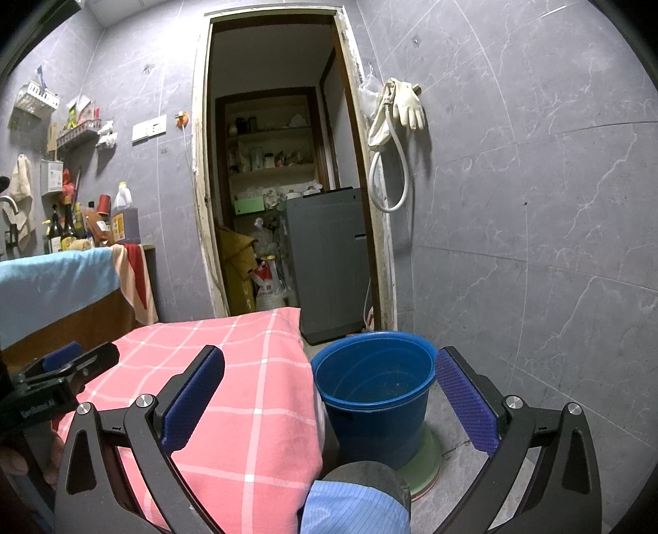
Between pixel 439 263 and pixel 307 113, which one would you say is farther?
pixel 307 113

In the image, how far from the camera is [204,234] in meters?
0.893

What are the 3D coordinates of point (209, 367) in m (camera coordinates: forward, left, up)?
(0.092, 0.048, -0.039)

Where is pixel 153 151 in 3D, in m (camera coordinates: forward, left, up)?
(0.769, 0.712, 0.501)

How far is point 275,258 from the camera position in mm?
1954

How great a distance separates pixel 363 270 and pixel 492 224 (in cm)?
91.1

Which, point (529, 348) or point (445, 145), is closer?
point (529, 348)

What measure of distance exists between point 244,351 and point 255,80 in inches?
93.69

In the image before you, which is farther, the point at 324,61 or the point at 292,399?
the point at 324,61

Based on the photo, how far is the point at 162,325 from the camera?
1.849 ft

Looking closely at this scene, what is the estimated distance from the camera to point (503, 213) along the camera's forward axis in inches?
20.90

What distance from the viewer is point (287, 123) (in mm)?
2047

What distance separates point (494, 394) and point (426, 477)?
605 millimetres

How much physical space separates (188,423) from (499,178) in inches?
28.99

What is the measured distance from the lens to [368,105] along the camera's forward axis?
0.859 m

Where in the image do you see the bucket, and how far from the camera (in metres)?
[372, 384], 0.617 metres

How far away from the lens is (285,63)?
155.9 cm

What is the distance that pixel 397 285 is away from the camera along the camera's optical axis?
109.0 centimetres
